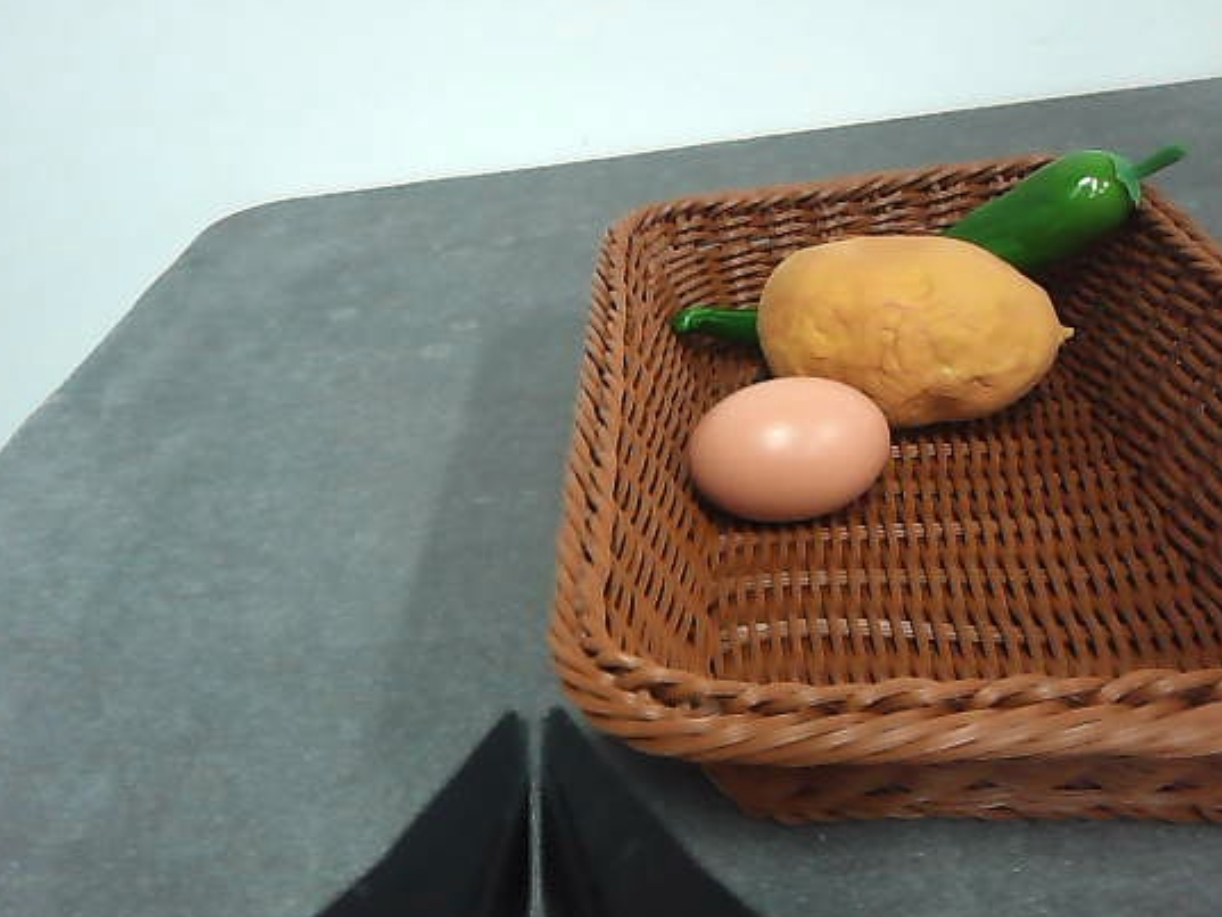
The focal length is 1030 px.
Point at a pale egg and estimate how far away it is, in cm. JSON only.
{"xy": [790, 449], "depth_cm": 29.8}
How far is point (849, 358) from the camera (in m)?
0.326
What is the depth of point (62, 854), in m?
0.266
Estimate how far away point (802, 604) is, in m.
0.290
